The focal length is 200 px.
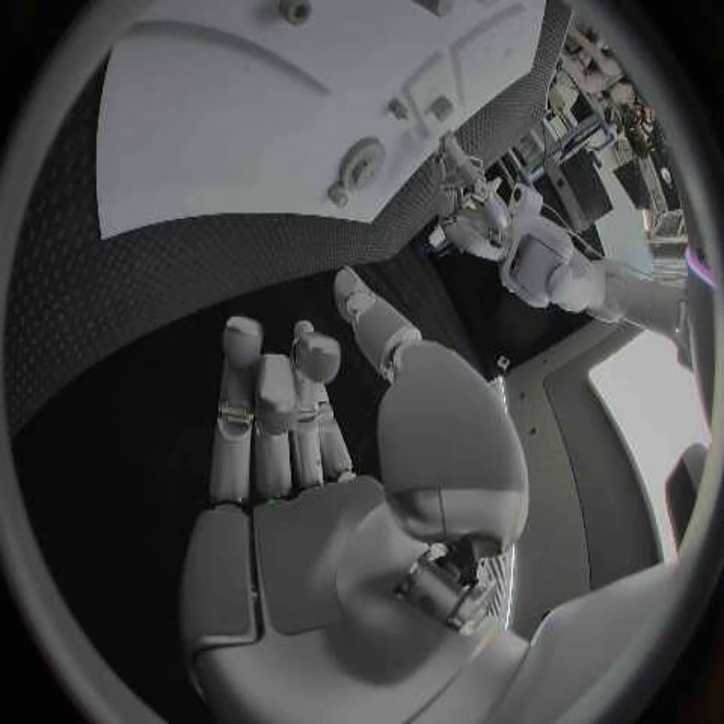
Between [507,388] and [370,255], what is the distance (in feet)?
7.720

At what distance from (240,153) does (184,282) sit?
0.126 m

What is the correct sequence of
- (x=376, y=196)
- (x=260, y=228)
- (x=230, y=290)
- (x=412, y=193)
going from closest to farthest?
(x=260, y=228) → (x=230, y=290) → (x=376, y=196) → (x=412, y=193)

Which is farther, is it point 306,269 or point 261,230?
point 306,269

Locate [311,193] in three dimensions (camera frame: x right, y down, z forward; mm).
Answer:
(-49, -150, 194)

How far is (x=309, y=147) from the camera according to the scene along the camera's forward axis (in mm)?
136

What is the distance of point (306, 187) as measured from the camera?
18.1 cm

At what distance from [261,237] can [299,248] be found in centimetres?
8.5

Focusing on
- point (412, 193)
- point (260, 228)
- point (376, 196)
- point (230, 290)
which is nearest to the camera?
point (260, 228)

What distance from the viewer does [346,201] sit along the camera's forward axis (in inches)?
8.47

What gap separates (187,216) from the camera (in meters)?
0.109

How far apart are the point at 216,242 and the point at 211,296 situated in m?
0.081

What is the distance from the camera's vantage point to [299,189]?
0.176 m

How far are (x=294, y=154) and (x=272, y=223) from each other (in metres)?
0.076

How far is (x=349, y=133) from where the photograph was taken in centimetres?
14.7

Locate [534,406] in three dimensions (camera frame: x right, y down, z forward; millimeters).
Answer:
(1766, 354, 1525)

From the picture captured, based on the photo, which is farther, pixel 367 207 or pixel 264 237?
pixel 367 207

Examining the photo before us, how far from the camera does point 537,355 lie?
6.148 ft

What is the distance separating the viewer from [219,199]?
121mm

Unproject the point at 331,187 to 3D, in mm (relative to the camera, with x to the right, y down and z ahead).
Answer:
(-29, -163, 204)

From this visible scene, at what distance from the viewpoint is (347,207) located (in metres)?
0.267

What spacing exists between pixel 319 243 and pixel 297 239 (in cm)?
6.1

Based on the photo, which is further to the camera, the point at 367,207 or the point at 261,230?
the point at 367,207
